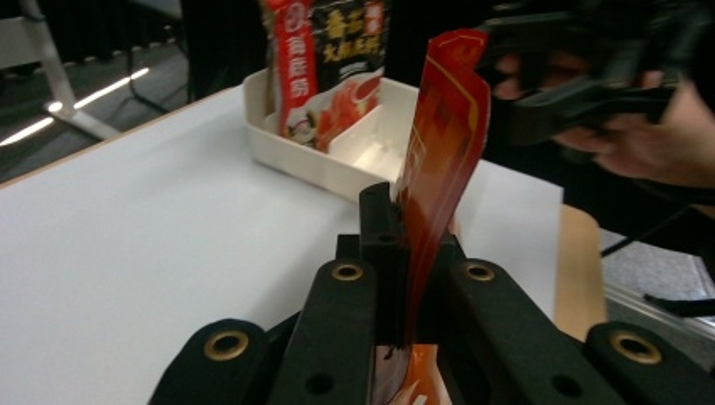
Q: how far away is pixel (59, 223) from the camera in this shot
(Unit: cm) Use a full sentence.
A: From the lens, pixel (59, 223) is about 31.9cm away.
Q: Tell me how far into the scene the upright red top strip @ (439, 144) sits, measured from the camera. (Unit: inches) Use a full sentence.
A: The depth of the upright red top strip @ (439, 144) is 2.9in.
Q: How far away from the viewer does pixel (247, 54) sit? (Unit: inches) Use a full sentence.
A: The depth of pixel (247, 54) is 55.5in.
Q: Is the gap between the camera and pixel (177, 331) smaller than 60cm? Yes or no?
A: yes
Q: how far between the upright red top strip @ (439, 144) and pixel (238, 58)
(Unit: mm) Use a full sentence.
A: The distance of the upright red top strip @ (439, 144) from pixel (238, 58) is about 1548mm.
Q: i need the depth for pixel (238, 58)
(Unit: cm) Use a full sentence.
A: The distance from the camera to pixel (238, 58) is 143.5cm.
